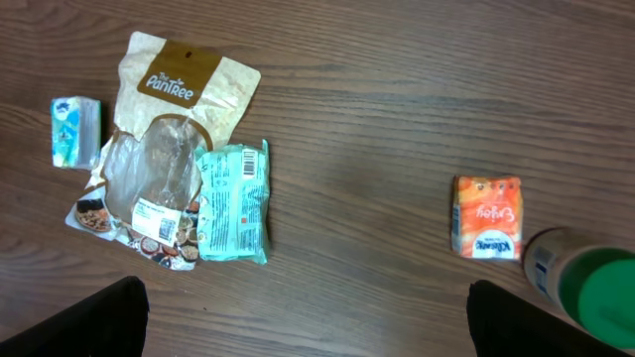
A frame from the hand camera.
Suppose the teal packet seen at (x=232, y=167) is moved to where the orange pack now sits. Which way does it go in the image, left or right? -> right
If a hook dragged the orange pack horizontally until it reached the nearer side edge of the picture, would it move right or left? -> right
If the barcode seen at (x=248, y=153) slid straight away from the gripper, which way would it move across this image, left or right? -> left
